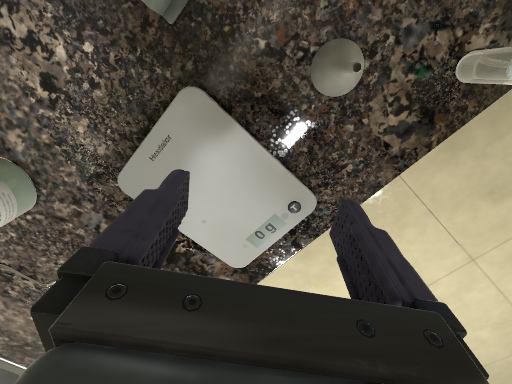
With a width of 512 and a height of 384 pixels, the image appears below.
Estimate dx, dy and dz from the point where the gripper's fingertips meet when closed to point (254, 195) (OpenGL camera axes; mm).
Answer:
(-7, 3, -160)

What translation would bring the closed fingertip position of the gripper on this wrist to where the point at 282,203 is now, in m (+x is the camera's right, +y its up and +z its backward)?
(0.030, -0.008, -0.165)

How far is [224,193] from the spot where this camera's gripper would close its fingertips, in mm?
166

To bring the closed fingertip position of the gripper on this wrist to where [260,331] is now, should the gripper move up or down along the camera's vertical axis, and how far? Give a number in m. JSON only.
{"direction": "down", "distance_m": 0.024}

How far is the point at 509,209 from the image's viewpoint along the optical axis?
137.3cm

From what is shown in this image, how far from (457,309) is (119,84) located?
239.8cm

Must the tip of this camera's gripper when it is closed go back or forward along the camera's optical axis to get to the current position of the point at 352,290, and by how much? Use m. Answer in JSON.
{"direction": "back", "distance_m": 0.039}

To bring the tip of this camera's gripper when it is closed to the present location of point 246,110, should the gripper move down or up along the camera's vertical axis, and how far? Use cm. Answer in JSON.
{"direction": "up", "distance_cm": 10.5}

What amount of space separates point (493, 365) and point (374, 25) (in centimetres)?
309.2

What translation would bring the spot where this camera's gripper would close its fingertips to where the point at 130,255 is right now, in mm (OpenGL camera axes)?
(-47, -13, 73)

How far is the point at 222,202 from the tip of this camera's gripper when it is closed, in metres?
0.173

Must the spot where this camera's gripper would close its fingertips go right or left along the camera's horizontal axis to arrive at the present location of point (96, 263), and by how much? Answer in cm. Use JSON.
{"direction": "left", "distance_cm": 5.3}

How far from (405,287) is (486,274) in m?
2.169

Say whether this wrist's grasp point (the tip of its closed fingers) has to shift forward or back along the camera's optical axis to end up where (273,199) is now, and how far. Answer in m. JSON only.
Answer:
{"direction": "forward", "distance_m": 0.163}

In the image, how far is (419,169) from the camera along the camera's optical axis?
1.274 metres

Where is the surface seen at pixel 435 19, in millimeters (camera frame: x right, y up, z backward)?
(182, 175, -243)

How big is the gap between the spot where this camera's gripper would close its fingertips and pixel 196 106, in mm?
168

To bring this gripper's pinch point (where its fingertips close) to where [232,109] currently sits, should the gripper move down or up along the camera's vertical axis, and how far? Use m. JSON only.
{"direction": "up", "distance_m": 0.106}

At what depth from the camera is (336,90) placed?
0.852ft

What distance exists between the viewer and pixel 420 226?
143.2 centimetres
